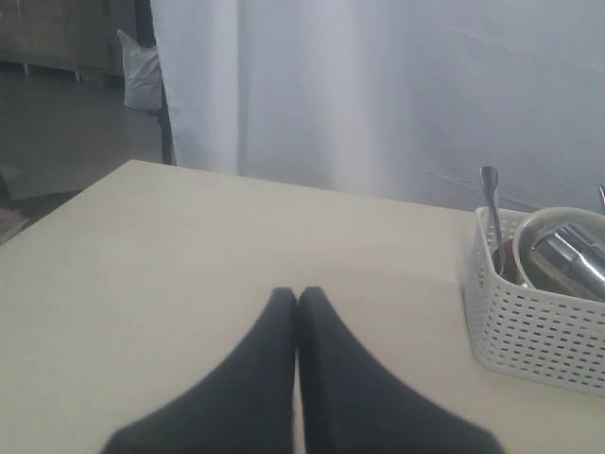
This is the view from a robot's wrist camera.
Query: The cream bowl @ (x=552, y=218) and the spot at pixel (x=201, y=133): how much farther off is the second one?
Result: 52.6 cm
Query: At what distance from the camera does the steel cup @ (x=570, y=267) appear?
Result: 38.5 cm
Query: Give an estimate of the distance between the white basket @ (x=528, y=325) and the steel cup @ (x=570, y=267).
Result: 5.9 cm
Query: Tell me how far into the scene the spot at pixel (x=516, y=111) sits, measured from the camera.
Result: 91.5 cm
Query: What's the depth of the pale curtain @ (x=378, y=85) in this frame?
Result: 89.3 cm
